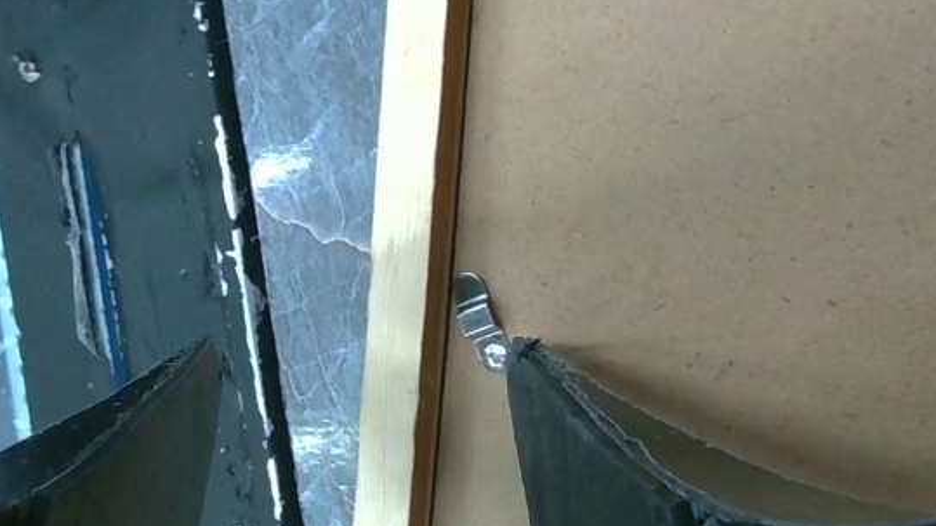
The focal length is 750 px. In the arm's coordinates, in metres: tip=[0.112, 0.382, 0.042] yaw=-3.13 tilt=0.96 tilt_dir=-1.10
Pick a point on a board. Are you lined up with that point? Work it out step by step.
Board: at (785, 165)
Going straight down, the gripper lands at: (411, 342)
Error right in the picture ~ 0.071 m
Error up in the picture ~ 0.037 m
Picture right, in the arm's axes = (cos(yaw), sin(yaw)) = (cos(-3.13), sin(-3.13)) = (-1.000, -0.012)
Picture up, in the arm's axes = (-sin(yaw), cos(yaw)) = (0.012, -1.000)
Move = error right * picture right + error up * picture up = 0.071 * (-1.000, -0.012) + 0.037 * (0.012, -1.000) = (-0.071, -0.038) m
Target = tip + move = (0.112, 0.382) + (-0.071, -0.038) = (0.041, 0.344) m
Length of the move = sqrt((-0.071)**2 + (-0.038)**2) = 0.081 m
Lined up (within 0.02 m)? 0.081 >= 0.02, so no
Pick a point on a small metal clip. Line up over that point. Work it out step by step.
Small metal clip: at (483, 330)
Going straight down, the gripper lands at: (411, 342)
Error right in the picture ~ 0.014 m
Error up in the picture ~ 0.003 m
Picture right, in the arm's axes = (cos(yaw), sin(yaw)) = (cos(-3.13), sin(-3.13)) = (-1.000, -0.012)
Picture up, in the arm's axes = (-sin(yaw), cos(yaw)) = (0.012, -1.000)
Move = error right * picture right + error up * picture up = 0.014 * (-1.000, -0.012) + 0.003 * (0.012, -1.000) = (-0.014, -0.003) m
Target = tip + move = (0.112, 0.382) + (-0.014, -0.003) = (0.098, 0.379) m
Length of the move = sqrt((-0.014)**2 + (-0.003)**2) = 0.014 m
Lined up already (within 0.02 m)? 0.014 < 0.02, so yes
